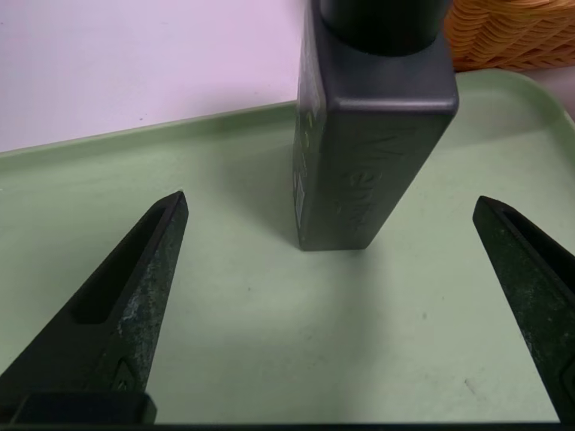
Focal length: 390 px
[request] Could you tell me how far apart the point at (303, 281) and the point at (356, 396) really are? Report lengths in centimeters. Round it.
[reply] 5
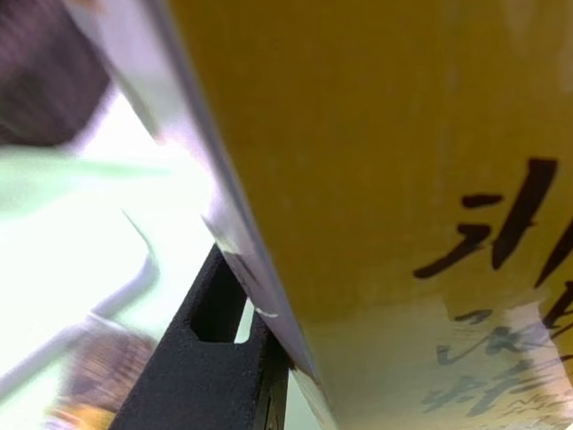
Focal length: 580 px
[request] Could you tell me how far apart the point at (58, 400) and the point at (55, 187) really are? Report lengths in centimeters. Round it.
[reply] 14
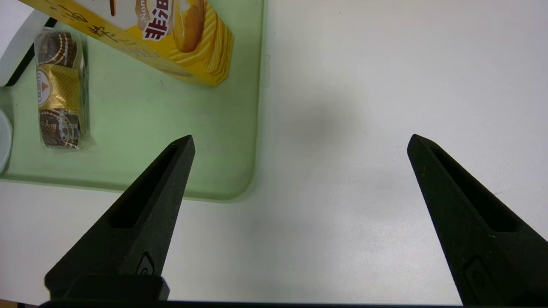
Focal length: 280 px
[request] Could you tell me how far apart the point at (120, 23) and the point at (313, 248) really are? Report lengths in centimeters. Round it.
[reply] 23
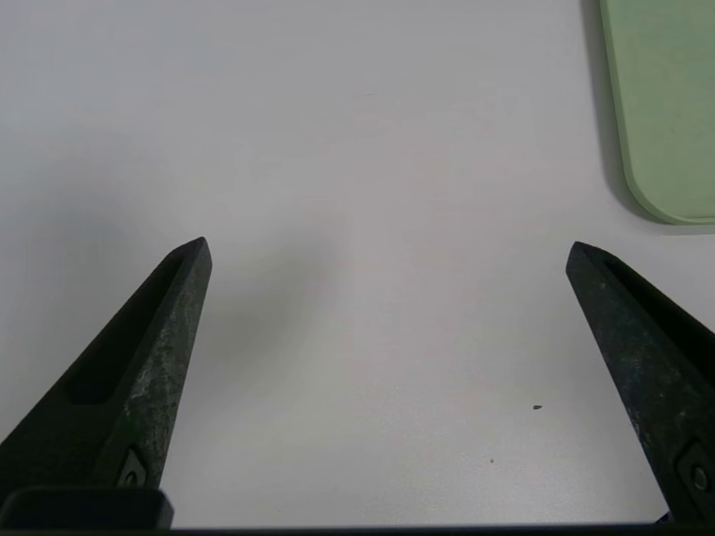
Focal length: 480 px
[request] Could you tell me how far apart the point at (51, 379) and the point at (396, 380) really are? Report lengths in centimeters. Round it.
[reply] 19
